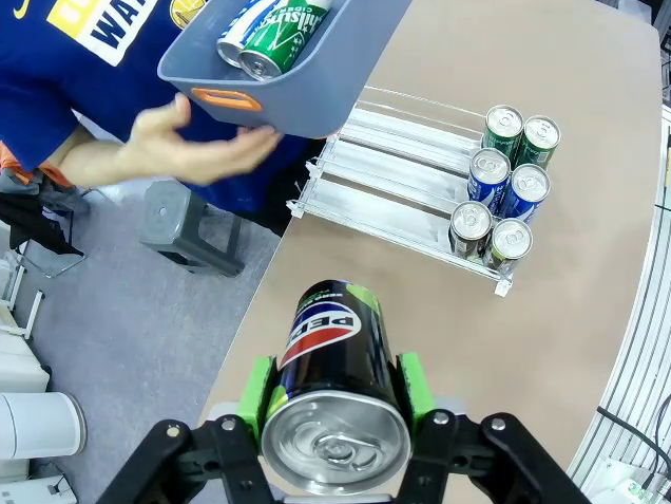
Could you work out the distance between the dark Pepsi can at (332, 358) and the spot at pixel (314, 433) in centimetres? A rough figure will do. Return JSON.
Answer: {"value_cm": 3}
What is the distance between the camera and the spot at pixel (249, 194) in centimetres? A rough figure will do. Return JSON.
Answer: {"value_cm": 73}
Which would the camera see as farther away: the spot at pixel (172, 182) or the dark Pepsi can at (332, 358)? Return JSON.
Answer: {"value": "spot at pixel (172, 182)"}
